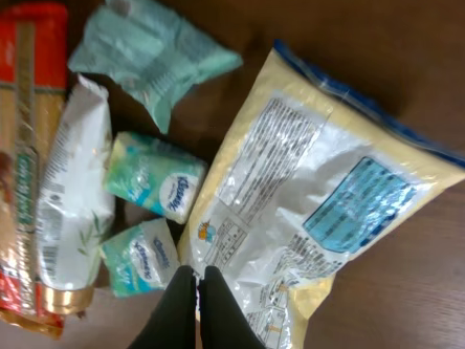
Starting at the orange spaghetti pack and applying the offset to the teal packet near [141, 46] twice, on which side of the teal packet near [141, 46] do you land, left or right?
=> right
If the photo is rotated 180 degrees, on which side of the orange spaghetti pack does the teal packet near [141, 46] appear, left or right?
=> left
